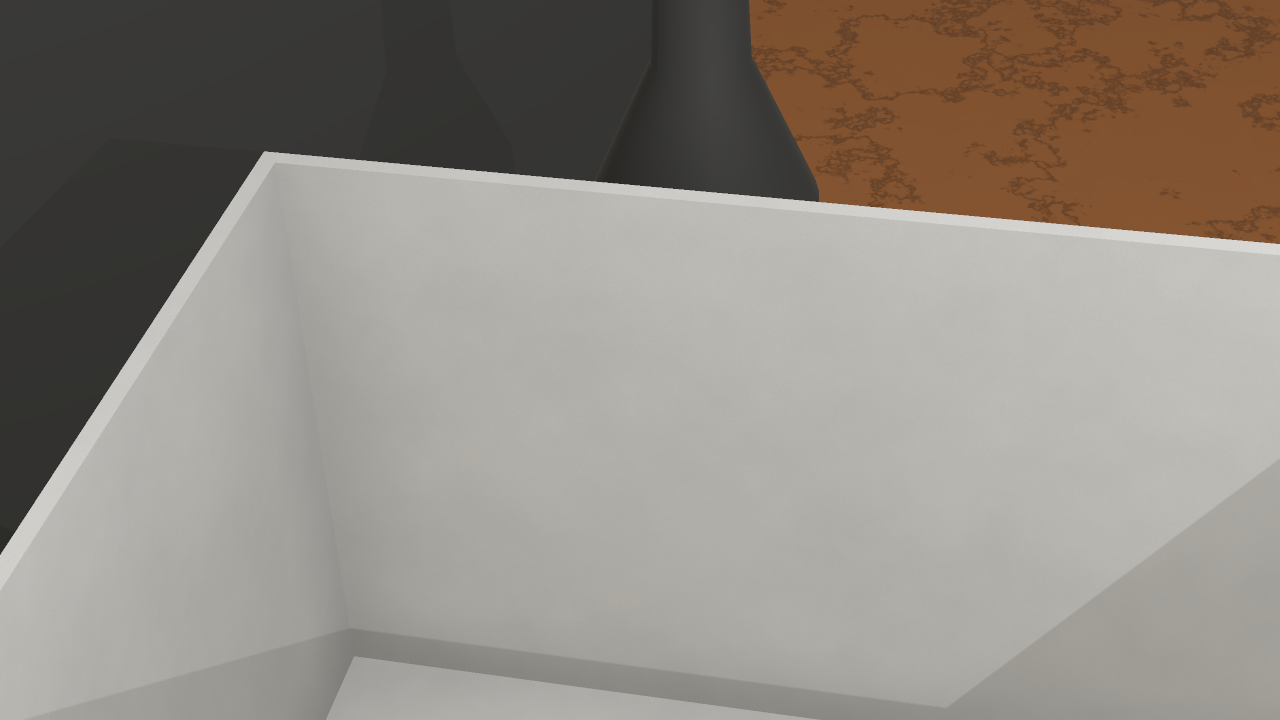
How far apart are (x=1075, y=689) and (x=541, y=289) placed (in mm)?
231

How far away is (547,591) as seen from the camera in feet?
2.514

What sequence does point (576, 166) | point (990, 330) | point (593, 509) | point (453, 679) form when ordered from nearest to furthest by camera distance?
point (990, 330) < point (593, 509) < point (453, 679) < point (576, 166)

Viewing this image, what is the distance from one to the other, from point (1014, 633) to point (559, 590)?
15.8cm

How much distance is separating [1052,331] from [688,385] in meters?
0.118

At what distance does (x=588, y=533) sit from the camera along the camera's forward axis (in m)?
0.745

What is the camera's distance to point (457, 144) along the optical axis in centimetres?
114.4

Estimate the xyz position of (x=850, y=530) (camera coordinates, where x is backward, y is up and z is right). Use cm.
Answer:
(-71.8, -5.6, 7.0)

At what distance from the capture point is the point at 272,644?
72.0cm

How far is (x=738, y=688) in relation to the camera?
77.5cm

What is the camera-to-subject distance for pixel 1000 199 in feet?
8.220

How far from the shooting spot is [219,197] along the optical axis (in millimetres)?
1086

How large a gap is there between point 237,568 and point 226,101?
430 millimetres

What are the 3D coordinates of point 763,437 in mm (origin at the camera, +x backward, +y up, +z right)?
(-702, -25, 40)

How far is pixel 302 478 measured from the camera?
732 millimetres

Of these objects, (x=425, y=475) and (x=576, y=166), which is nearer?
(x=425, y=475)

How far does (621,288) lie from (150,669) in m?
0.183

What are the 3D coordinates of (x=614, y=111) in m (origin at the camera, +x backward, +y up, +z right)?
(-1.186, 0.136, -0.014)

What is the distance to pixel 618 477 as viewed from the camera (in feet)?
2.382

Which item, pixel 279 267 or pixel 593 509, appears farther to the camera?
pixel 593 509

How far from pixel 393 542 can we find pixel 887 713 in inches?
7.27

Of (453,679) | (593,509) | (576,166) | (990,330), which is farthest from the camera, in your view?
(576,166)

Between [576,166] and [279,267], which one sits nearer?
[279,267]
